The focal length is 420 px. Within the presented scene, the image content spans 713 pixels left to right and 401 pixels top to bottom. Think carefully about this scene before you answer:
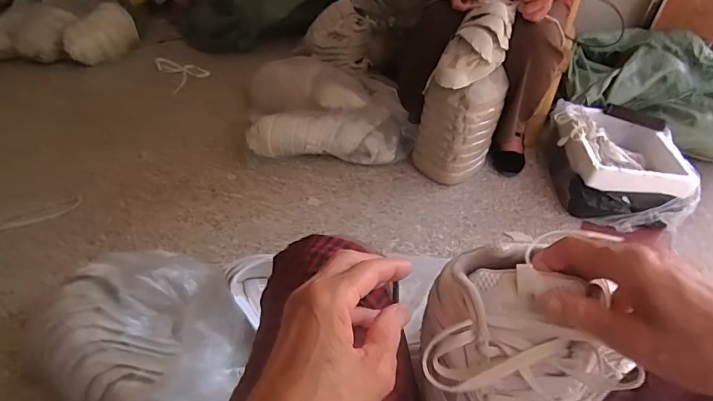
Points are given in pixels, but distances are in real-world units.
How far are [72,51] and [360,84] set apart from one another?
1.117m

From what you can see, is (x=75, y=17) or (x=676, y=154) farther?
(x=75, y=17)

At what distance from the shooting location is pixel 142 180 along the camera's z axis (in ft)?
3.715

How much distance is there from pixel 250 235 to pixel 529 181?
80.7 centimetres

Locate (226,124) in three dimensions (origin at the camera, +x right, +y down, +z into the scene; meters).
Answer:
(-0.416, -0.244, 1.353)

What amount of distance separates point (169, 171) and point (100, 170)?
0.625 ft

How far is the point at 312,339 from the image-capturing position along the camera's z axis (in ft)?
0.772

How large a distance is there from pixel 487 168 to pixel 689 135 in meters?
0.587

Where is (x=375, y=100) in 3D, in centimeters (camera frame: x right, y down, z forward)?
(6.0, -30.8, 131.0)

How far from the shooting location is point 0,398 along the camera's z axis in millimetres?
689

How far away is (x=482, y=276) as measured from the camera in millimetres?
310

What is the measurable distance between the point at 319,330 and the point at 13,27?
192.8 centimetres

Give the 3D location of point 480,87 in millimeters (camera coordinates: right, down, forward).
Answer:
(298, -273, 1021)

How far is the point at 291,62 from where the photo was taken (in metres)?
1.335

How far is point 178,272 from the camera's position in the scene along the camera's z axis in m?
0.757

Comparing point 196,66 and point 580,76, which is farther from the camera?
point 196,66

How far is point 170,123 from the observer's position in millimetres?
1362

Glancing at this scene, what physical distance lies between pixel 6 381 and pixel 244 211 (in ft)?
1.810

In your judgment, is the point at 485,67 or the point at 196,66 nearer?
the point at 485,67

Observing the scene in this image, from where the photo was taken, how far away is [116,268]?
786 mm

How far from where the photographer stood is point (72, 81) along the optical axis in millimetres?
1534

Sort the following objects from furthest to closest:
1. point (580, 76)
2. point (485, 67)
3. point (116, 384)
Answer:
point (580, 76) → point (485, 67) → point (116, 384)

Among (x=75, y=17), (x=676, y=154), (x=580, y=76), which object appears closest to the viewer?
(x=676, y=154)
